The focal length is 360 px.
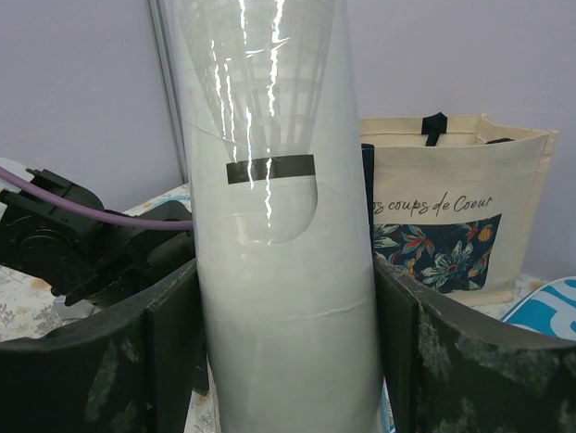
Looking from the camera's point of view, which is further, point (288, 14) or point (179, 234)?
point (179, 234)

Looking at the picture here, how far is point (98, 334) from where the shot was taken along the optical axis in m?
0.07

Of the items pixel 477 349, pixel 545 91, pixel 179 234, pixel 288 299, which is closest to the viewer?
pixel 477 349

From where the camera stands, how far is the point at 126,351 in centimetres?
7.9

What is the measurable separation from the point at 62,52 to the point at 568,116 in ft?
2.95

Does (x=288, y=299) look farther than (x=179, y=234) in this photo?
No

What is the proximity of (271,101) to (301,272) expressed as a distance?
0.05 meters

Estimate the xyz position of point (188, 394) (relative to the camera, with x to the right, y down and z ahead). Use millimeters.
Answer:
(-35, 63, 127)

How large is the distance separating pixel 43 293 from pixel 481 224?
0.70 meters

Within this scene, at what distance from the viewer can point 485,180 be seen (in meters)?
0.44

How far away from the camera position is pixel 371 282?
0.12 m

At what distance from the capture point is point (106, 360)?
0.232 feet

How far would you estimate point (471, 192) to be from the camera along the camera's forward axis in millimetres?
445

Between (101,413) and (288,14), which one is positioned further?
(288,14)

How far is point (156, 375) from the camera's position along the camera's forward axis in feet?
0.31

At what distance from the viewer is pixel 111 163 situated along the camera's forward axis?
0.88m

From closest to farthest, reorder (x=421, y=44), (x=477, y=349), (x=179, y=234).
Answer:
(x=477, y=349) < (x=179, y=234) < (x=421, y=44)

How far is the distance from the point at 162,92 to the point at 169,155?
16.6 cm

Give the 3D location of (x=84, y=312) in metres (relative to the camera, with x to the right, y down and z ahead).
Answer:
(-0.313, 0.148, 0.555)

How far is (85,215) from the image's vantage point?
0.889ft

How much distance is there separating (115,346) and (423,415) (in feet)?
0.25

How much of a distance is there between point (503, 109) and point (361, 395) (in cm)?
57.0

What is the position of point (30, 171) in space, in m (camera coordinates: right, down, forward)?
(-0.211, -0.037, 0.296)
